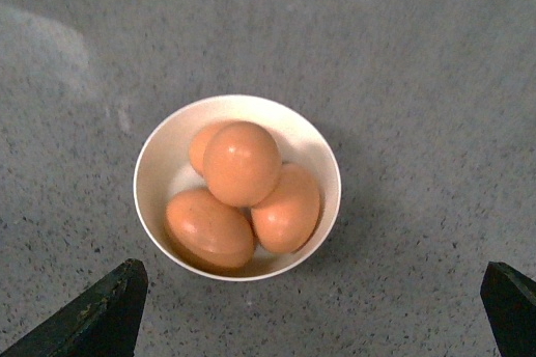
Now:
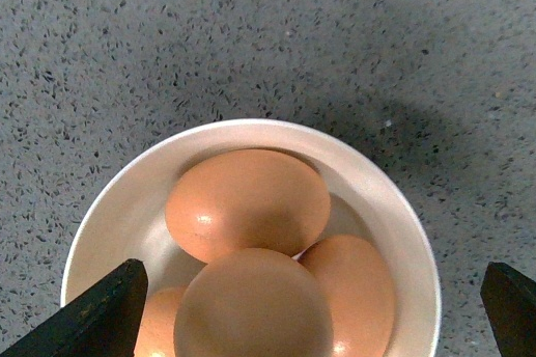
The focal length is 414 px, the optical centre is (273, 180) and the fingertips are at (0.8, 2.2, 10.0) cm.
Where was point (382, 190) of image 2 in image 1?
[310, 136]
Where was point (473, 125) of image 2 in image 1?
[359, 132]
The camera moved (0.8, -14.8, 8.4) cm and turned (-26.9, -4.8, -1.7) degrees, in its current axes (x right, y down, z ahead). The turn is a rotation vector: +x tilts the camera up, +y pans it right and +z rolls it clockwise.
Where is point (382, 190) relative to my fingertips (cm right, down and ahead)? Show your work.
Same point in image 1: (310, 136)
Lens distortion: small
Corrected for the turn = (310, 136) rotated by (26.9, 4.8, 1.7) degrees = (361, -89)
Disparity in y = -89 - 190 = -279 px
Pixels from centre = -89 - 180 = -269 px
Depth = (focal length * move down - pixels from centre * move ahead) / disparity = (414 * (-14.8) - (-269) * 8.4) / (-279) = (-6127.2 - (-2259.6)) / (-279) = -3867.6 / (-279) = 13.9 cm
Right of the camera = (x - centre x) * depth / focal length = (382 - 273) * 13.9 / 414 = 3.7 cm
Down from the camera = (y - centre y) * depth / focal length = (190 - 180) * 13.9 / 414 = 0.3 cm
Offset = (right, down, depth) - fingertips = (3.7, 0.3, 13.9) - (0.8, 2.2, 10.0) = (2.9, -1.9, 3.9) cm
Between the fingers? no
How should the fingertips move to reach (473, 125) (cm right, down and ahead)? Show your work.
Same point in image 1: (359, 132)
Lens distortion: small
Corrected for the turn = (359, 132) rotated by (26.9, 4.8, 1.7) degrees = (422, -94)
Disparity in y = -94 - 125 = -219 px
Pixels from centre = -94 - 180 = -274 px
Depth = (focal length * move down - pixels from centre * move ahead) / disparity = (414 * (-14.8) - (-274) * 8.4) / (-219) = (-6127.2 - (-2301.6)) / (-219) = -3825.6 / (-219) = 17.5 cm
Right of the camera = (x - centre x) * depth / focal length = (473 - 273) * 17.5 / 414 = 8.5 cm
Down from the camera = (y - centre y) * depth / focal length = (125 - 180) * 17.5 / 414 = -2.3 cm
Offset = (right, down, depth) - fingertips = (8.5, -2.3, 17.5) - (0.8, 2.2, 10.0) = (7.7, -4.5, 7.5) cm
Between the fingers? no
